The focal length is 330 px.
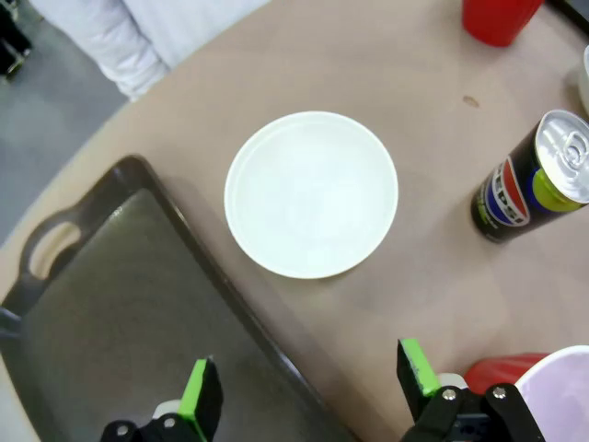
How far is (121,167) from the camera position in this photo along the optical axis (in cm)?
26.6

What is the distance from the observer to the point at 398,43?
27.9 centimetres

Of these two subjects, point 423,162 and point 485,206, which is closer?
point 485,206

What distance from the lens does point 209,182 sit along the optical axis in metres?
0.275

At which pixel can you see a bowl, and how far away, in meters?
[311, 193], 0.209 meters

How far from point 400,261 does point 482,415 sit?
163mm

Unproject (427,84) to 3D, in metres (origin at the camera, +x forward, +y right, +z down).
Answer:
(0.264, 0.119, -0.127)

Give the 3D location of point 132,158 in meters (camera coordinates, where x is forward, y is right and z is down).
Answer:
(0.262, -0.141, -0.058)

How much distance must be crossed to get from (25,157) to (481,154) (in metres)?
2.174

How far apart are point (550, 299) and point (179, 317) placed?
300 millimetres

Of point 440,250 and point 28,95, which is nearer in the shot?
point 440,250

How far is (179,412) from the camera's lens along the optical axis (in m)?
0.090

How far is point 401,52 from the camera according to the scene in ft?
0.907

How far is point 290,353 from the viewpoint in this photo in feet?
0.764

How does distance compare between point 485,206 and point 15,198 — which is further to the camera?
point 15,198

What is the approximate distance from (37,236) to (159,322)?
155mm

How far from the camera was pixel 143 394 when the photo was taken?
239 mm

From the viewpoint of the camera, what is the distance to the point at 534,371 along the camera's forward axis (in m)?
0.114
